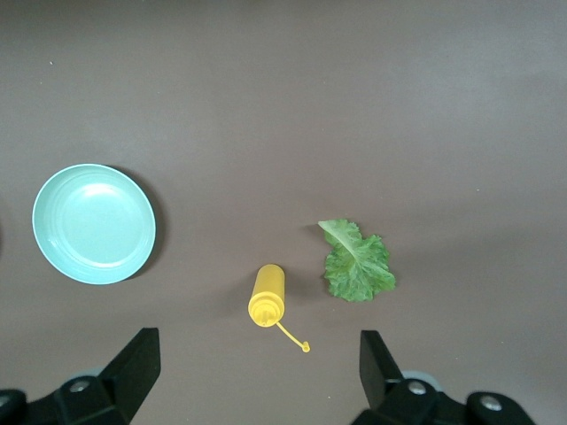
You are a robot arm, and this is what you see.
Which way could the yellow squeeze bottle at (267,305) slide in the image and risk hitting the green lettuce leaf at (357,274), right or left? right
From which side of the photo should a sideways-moving cover start so that the green lettuce leaf at (357,274) stays visible longer than the yellow squeeze bottle at (267,305), right or left? left
